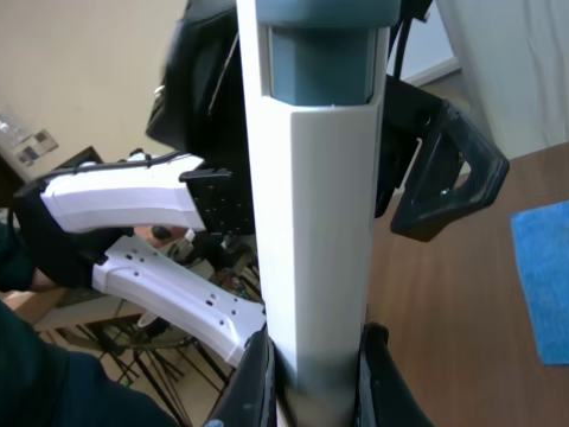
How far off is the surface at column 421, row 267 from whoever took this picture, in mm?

651 mm

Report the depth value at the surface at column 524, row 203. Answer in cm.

63.6 cm

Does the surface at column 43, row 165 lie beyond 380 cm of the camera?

no

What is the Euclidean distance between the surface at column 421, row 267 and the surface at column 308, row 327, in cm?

62.1 cm

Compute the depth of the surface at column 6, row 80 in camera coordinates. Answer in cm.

194.3 cm

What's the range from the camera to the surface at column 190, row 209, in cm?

33.8 cm

